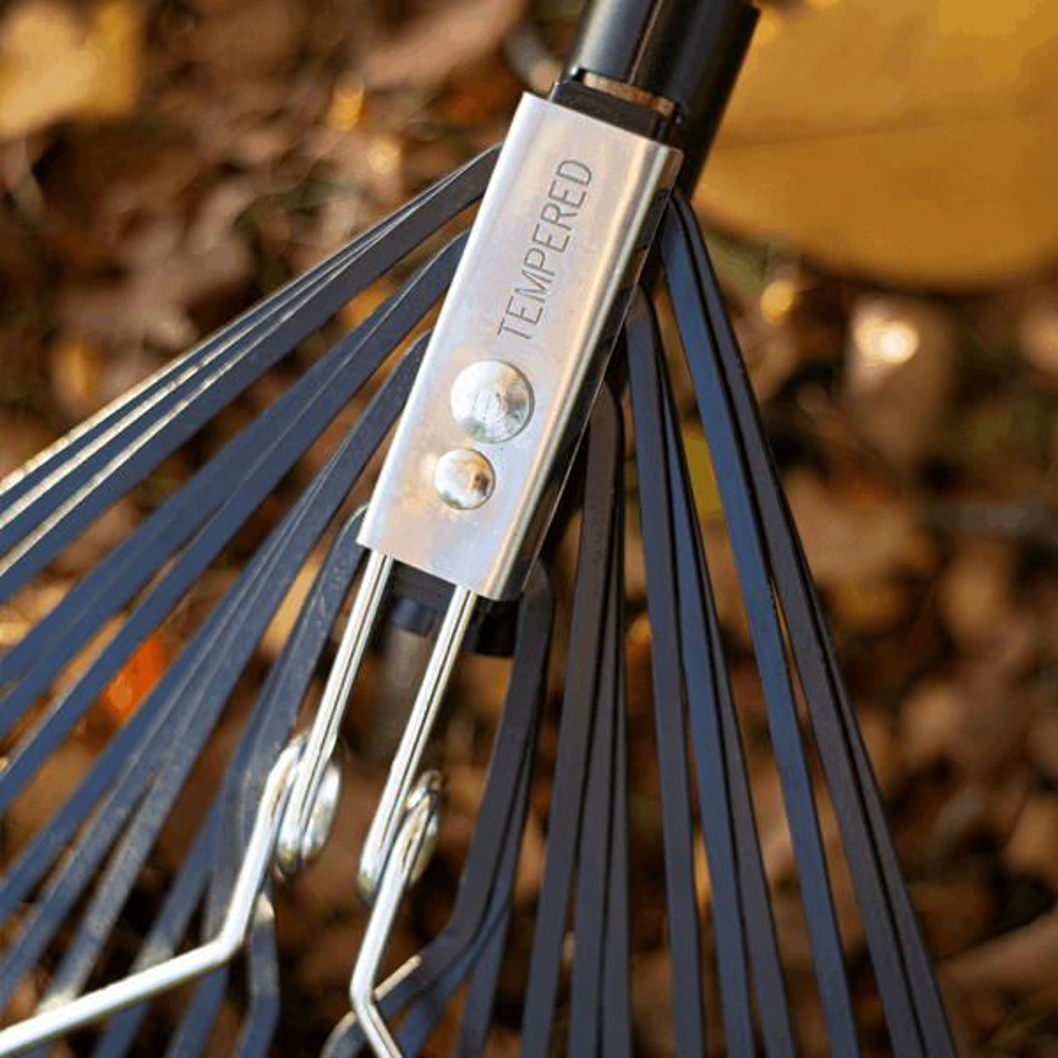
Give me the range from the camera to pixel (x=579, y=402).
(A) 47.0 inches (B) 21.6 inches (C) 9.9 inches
(C)
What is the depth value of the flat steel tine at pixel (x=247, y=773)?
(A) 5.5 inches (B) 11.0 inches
(B)
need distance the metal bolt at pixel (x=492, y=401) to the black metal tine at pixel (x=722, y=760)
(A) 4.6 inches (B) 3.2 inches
(B)
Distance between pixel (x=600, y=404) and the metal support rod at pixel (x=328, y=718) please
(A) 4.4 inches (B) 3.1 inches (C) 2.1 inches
(B)
